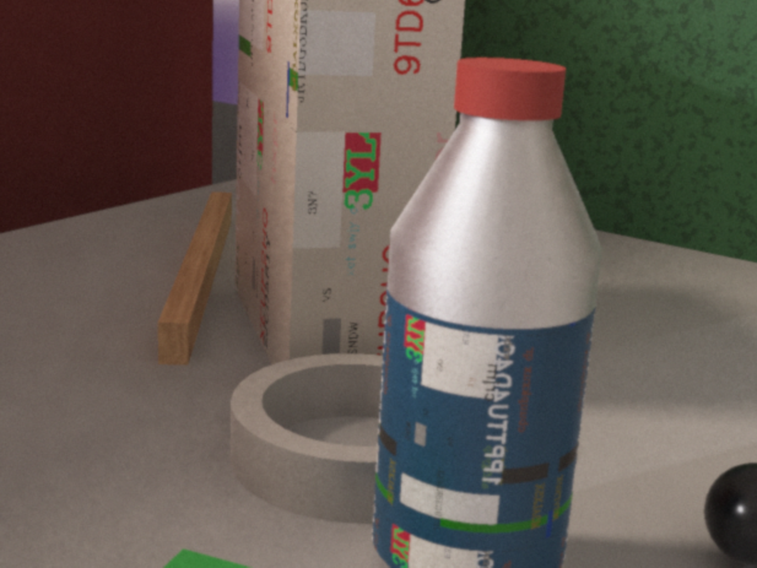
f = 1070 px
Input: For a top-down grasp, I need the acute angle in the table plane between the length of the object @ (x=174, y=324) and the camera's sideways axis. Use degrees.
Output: approx. 87 degrees
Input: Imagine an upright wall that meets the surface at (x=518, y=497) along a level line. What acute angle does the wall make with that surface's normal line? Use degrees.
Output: approx. 90 degrees
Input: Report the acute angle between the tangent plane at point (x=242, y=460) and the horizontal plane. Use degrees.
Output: approx. 90 degrees
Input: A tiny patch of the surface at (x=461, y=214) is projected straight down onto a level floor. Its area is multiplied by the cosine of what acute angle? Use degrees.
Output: approx. 62 degrees
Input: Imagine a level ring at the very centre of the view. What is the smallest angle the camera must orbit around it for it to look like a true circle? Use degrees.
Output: approx. 72 degrees
